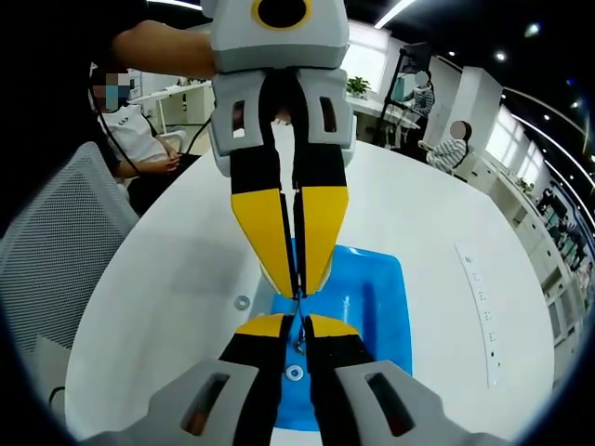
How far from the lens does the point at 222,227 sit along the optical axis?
25.7 centimetres

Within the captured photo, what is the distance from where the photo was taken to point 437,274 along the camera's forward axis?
250 millimetres

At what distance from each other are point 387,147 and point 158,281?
7.770 ft

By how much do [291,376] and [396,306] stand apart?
0.388 feet

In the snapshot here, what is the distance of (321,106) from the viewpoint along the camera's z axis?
91mm

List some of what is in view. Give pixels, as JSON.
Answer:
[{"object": "tweezers", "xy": [299, 305]}]

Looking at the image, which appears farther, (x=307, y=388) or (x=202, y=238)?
(x=202, y=238)

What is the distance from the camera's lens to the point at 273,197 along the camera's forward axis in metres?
0.079

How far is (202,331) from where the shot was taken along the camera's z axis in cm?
15.7

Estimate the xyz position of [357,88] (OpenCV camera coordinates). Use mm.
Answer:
(866, -2040, 2270)

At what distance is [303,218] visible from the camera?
3.18 inches

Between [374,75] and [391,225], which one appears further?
[374,75]

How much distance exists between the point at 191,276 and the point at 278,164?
0.591 feet

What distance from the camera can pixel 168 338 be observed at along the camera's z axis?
141 millimetres

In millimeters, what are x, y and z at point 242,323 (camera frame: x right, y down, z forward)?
(-55, 95, 172)

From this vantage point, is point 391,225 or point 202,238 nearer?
point 202,238

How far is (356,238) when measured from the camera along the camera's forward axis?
0.920 feet

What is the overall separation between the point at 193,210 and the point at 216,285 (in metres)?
0.136
